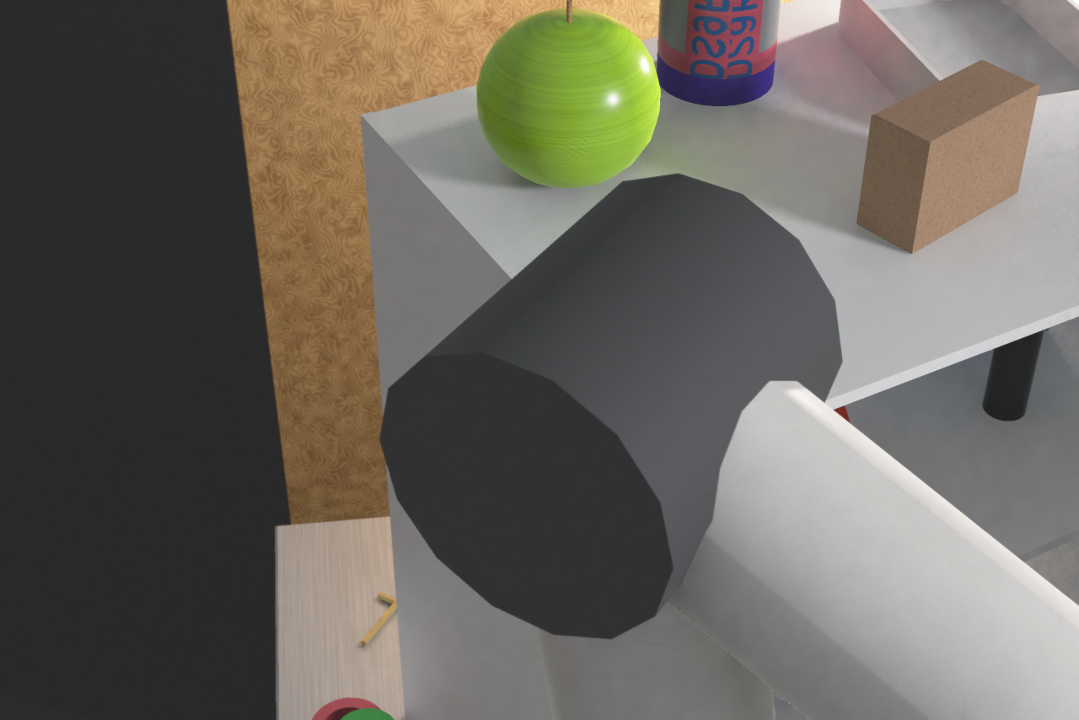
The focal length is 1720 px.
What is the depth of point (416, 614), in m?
1.01
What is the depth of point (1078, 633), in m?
0.50
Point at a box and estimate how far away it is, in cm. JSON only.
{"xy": [946, 155], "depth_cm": 71.7}
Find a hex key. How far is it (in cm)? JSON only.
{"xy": [382, 619], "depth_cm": 116.5}
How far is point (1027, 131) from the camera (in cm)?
75.4
